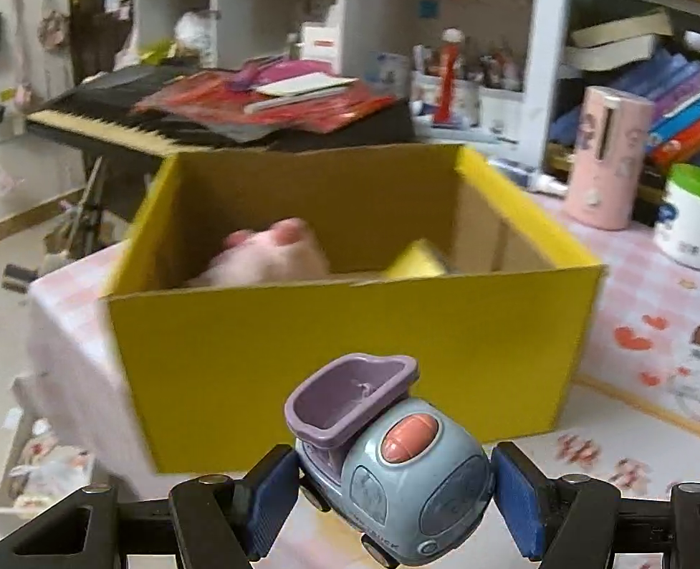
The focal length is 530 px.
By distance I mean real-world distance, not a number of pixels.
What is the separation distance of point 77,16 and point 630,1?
93.47 inches

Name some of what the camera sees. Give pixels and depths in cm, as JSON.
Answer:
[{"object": "blue-grey toy truck", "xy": [388, 468], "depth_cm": 11.9}, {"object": "yellow cardboard box", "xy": [349, 318], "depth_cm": 23.4}, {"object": "keyboard", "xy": [124, 114], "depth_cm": 94.5}, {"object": "pink plush pig", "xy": [270, 254], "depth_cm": 33.8}]

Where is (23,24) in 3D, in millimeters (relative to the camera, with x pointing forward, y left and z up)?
(1923, 1531, 1219)

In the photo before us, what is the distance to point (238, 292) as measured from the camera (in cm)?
21.8

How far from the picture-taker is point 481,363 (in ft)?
0.857

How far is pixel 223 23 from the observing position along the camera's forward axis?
1112 mm

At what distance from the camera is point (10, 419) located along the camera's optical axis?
1.240 metres

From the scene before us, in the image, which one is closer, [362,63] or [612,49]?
[612,49]

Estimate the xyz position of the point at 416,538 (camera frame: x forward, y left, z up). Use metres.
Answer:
(0.115, -0.015, -0.060)

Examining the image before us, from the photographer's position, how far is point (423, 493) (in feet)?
0.375

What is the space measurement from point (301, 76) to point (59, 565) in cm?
93.1

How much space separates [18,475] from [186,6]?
50.55 inches

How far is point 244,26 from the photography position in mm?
1153

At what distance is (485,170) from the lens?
1.238 feet

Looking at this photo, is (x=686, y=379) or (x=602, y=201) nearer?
(x=686, y=379)

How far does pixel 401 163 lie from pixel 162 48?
1.198 metres

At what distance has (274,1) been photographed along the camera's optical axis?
117.7cm

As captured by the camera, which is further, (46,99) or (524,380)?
(46,99)
